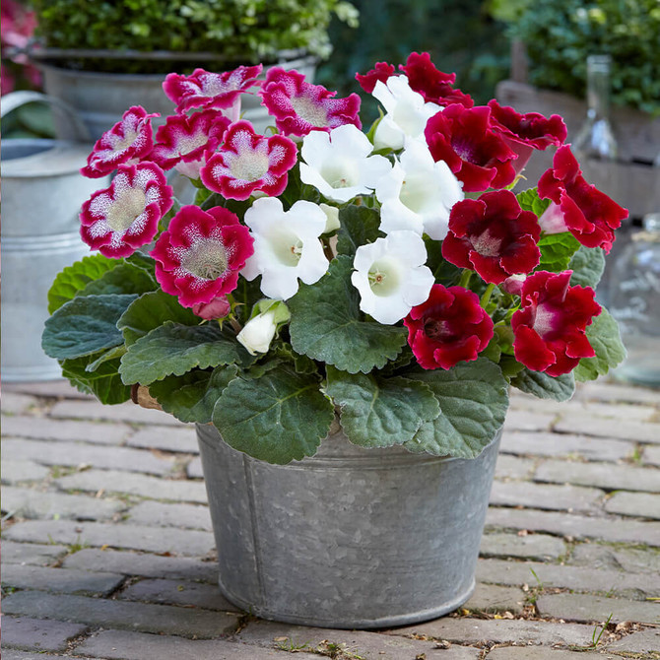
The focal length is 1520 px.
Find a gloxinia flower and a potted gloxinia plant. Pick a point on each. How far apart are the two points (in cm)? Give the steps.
Gloxinia flower: pixel (553, 323), depth ≈ 120.3 cm
Potted gloxinia plant: pixel (339, 321), depth ≈ 120.8 cm
Offset in the image plane ≈ 16.9 cm
Depth offset = 120.8 − 120.3 = 0.5 cm
Distance = √(offset in the image plane² + depth offset²) = √(16.9² + 0.5²) = 16.9 cm
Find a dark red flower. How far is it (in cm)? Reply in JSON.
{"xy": [580, 202], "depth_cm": 123.2}
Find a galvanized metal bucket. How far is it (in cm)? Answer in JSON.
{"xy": [348, 531], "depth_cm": 126.3}
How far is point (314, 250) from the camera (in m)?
1.185
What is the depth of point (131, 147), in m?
1.246
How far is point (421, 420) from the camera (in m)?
1.180
